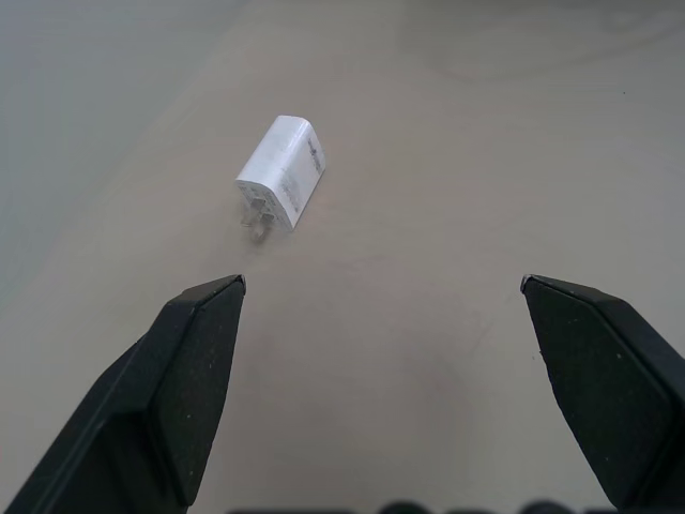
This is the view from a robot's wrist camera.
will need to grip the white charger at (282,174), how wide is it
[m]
0.037 metres.
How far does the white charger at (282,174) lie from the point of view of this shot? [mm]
203 millimetres.
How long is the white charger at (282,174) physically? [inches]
2.4 inches.
